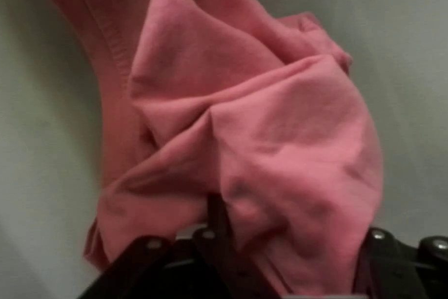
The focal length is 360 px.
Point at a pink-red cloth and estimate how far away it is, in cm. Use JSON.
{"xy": [236, 117], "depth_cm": 13.5}
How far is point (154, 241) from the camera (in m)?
0.118
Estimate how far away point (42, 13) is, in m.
0.174
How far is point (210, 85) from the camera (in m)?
0.145
